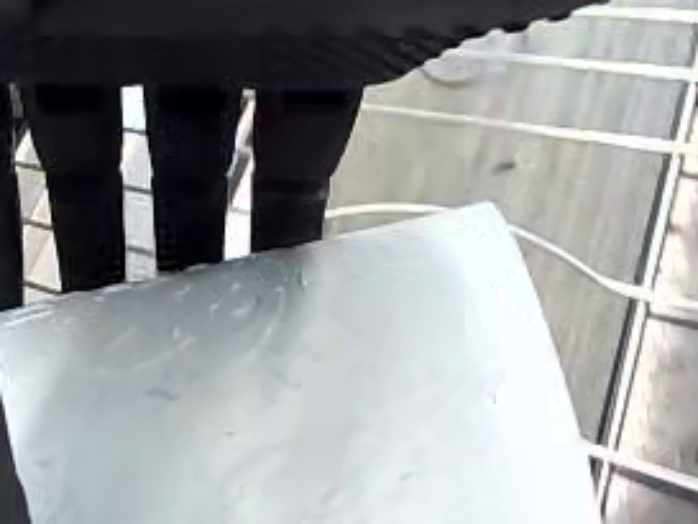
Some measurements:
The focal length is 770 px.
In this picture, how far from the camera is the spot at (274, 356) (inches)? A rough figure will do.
5 in
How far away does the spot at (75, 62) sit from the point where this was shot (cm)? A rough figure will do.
6 cm
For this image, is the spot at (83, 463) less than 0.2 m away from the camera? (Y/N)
Y
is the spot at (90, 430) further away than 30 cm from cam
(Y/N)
N
